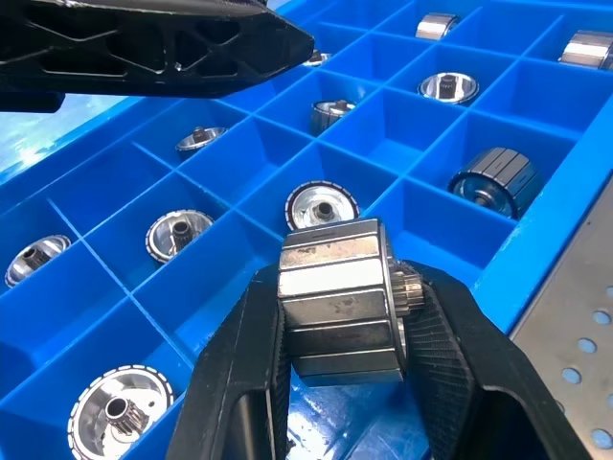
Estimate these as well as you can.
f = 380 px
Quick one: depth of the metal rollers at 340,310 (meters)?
0.075 m

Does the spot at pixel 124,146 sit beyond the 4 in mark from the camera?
yes

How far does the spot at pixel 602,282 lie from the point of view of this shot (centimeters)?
14.4 cm

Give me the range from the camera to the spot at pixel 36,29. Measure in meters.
0.070 m

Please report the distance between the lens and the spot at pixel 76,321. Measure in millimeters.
181 mm

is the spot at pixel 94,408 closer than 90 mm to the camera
no

